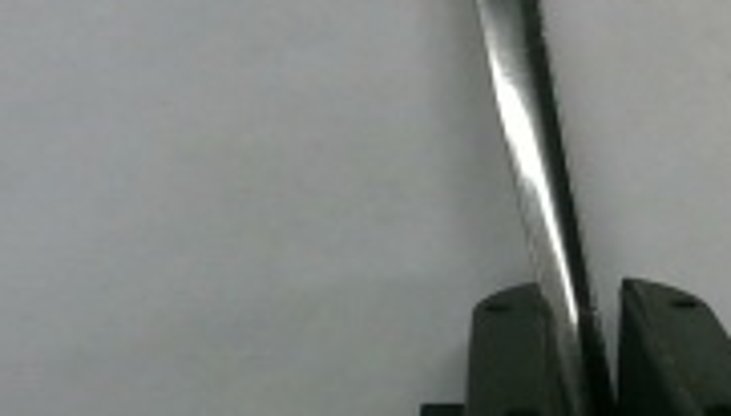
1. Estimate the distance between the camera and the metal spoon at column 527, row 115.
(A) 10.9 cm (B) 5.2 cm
(A) 10.9 cm
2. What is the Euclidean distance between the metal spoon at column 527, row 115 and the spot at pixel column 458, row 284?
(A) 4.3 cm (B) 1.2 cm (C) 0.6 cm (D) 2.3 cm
(D) 2.3 cm
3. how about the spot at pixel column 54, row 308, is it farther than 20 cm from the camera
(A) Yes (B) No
(B) No
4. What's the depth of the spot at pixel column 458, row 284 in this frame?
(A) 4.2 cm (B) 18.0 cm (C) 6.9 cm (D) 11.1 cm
(D) 11.1 cm
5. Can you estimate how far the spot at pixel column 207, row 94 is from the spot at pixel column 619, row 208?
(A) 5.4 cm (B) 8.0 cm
(A) 5.4 cm
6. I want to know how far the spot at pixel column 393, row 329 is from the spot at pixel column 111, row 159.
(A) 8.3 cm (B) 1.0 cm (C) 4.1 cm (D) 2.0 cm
(C) 4.1 cm
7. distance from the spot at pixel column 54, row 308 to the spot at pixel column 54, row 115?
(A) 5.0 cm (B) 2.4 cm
(B) 2.4 cm
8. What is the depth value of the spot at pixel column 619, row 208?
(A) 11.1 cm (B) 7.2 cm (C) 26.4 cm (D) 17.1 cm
(A) 11.1 cm
